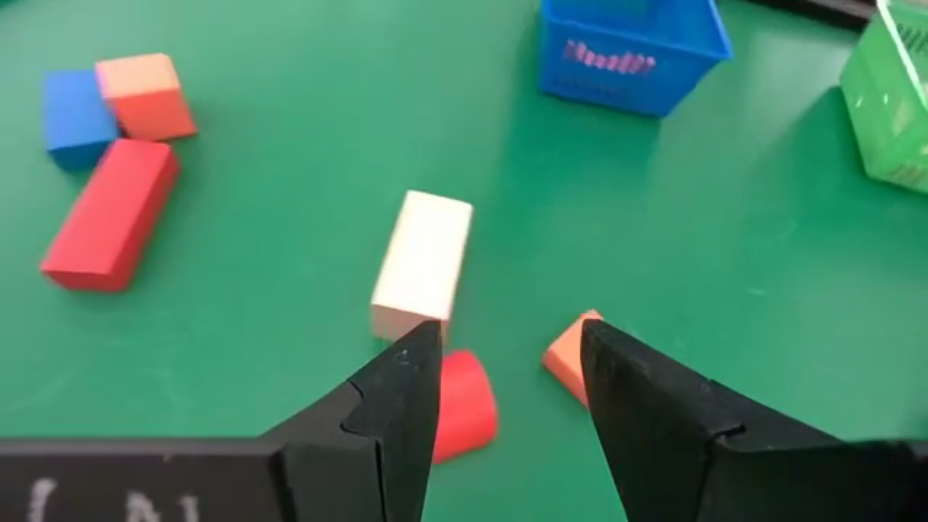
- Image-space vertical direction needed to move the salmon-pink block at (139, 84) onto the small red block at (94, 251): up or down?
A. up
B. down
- B
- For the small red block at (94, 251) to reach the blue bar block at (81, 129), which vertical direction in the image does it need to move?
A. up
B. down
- A
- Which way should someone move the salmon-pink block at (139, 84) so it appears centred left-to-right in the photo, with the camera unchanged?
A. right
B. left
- A
